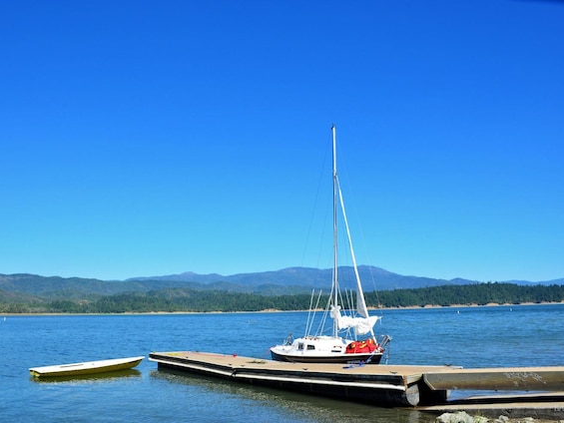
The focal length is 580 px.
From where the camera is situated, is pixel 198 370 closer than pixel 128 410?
No

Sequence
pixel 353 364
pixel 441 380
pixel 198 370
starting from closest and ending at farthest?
1. pixel 441 380
2. pixel 353 364
3. pixel 198 370

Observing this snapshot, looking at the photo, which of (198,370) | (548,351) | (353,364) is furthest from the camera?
(548,351)

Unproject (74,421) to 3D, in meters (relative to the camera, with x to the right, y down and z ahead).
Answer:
(-10.07, 10.20, 28.10)

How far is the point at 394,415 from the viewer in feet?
87.9

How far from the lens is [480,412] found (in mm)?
25231

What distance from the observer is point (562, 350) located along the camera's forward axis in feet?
173

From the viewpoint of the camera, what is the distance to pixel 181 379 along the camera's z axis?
41567 mm

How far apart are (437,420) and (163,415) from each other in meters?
13.4

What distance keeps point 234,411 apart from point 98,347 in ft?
166

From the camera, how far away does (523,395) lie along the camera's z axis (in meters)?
27.4

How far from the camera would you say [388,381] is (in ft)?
93.5

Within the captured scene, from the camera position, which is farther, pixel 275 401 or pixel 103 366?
pixel 103 366

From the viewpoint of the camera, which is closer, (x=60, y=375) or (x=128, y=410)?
(x=128, y=410)

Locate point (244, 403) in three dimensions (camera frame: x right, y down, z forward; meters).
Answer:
(-2.04, 10.35, 31.38)

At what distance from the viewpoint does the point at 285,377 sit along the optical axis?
113ft

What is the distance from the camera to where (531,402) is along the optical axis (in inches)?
1003

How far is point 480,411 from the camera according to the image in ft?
83.2

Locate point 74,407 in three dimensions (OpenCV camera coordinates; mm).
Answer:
(-11304, 10695, 31555)

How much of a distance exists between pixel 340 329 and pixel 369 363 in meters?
7.25

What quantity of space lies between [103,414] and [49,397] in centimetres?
734

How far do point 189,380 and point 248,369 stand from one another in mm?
5986

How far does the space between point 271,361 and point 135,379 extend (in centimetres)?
999
